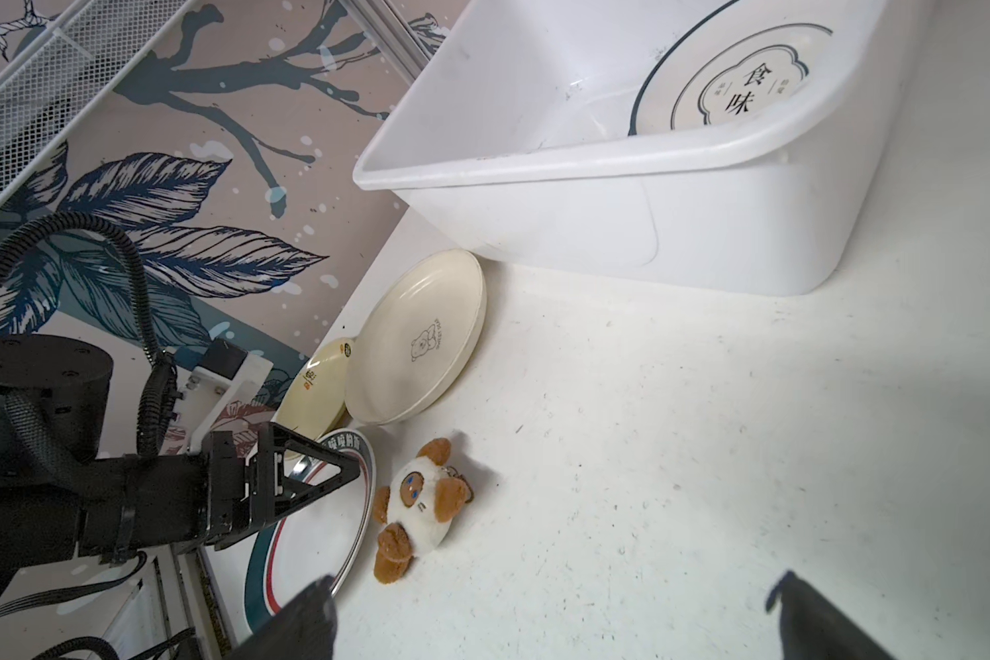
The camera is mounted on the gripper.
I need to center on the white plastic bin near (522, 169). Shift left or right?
Left
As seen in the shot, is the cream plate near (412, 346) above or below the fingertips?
Above
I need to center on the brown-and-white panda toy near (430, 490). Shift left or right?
Left
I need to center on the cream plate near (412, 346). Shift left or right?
Left
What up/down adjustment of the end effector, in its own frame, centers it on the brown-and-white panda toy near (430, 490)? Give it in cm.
15 cm down
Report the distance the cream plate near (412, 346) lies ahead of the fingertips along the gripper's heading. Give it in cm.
39 cm
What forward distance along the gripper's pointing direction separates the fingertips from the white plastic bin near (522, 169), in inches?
8 in
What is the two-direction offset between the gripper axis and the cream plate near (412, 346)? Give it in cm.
16 cm left and 14 cm down
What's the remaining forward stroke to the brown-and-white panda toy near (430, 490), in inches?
7 in
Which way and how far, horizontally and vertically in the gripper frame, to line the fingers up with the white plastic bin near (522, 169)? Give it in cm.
2 cm left and 6 cm up
